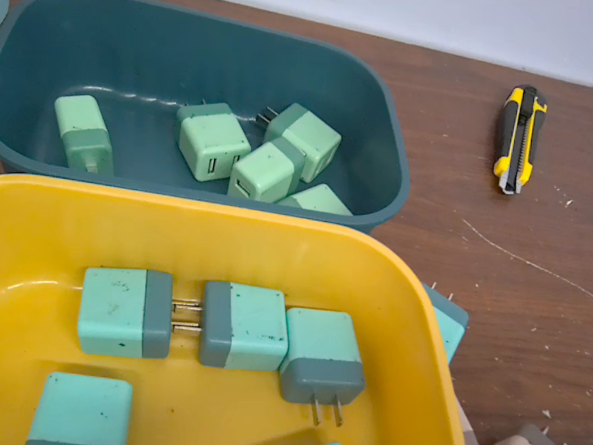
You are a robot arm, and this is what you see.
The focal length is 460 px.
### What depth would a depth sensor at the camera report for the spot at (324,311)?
10.2 in

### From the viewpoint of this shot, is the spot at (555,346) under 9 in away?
no

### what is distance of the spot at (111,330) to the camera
8.4 in

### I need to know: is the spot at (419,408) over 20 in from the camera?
no

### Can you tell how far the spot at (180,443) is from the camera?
8.3 in

